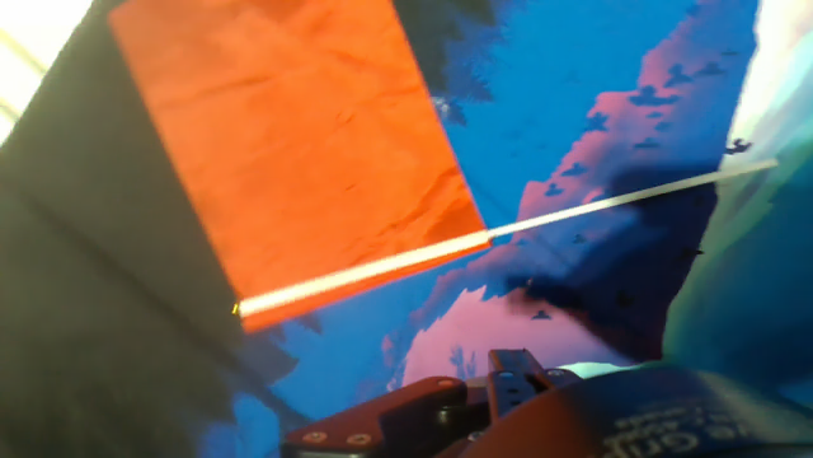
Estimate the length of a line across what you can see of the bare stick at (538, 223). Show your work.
Physical span ≈ 39.7 cm
Edges: (237, 310), (764, 159)
Apparent span = sqrt((764 - 237)^2 + (310 - 159)^2) = 548 px
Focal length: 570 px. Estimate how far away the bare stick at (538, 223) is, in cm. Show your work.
Distance from the camera = focal length * physical span / apparent span = 570 * 39.7 / 548 = 41.3 cm
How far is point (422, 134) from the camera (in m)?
0.415
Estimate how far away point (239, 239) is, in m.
0.443
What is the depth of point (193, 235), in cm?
44.8
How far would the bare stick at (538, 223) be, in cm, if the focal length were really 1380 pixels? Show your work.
Distance from the camera = focal length * physical span / apparent span = 1380 * 39.7 / 548 = 100.0 cm
